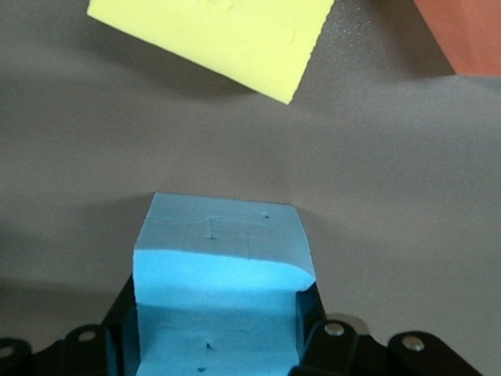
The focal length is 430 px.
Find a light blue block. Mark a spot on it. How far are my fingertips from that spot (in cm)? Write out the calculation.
Where the fingertips would meet: at (221, 291), depth: about 16.4 cm
Light blue block: at (222, 266), depth: about 12.8 cm
Forward = object depth - fingertip depth = 12.8 - 16.4 = -3.6 cm
Right of the fingertips: about 0.3 cm
Down from the fingertips: about -2.1 cm
Total distance = sqrt(forward^2 + right^2 + down^2) = sqrt((-3.6)^2 + 0.3^2 + (-2.1)^2) = 4.2 cm
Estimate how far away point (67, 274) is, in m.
0.186
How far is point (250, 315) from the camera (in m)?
0.132
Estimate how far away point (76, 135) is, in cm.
17.6
